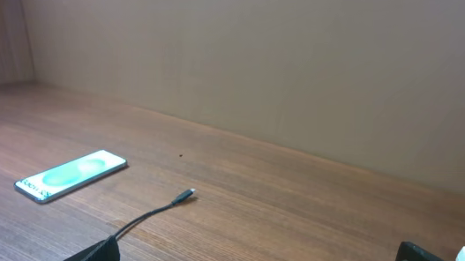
Input: From the tips of the fingers, how far is it to the phone seen at (53,182)?
[A] 86.9 cm
[B] 43.8 cm
Output: B
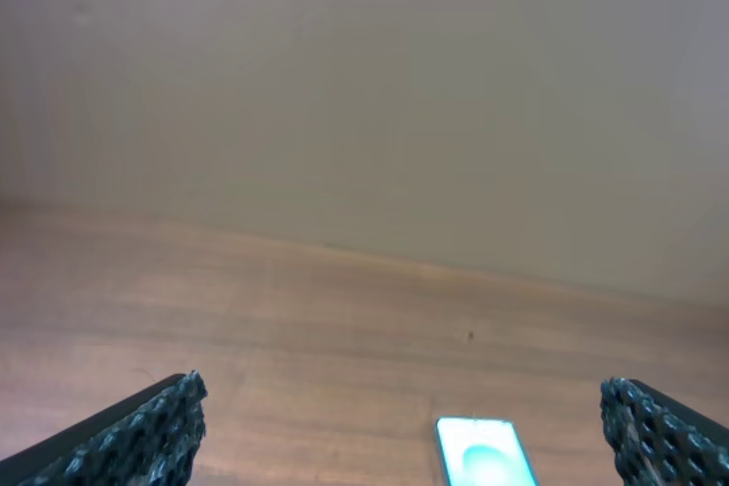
Input: From the tips of the fingers, how far is it to the phone seen at (483,456)?
[A] 14.1 cm
[B] 28.0 cm
Output: B
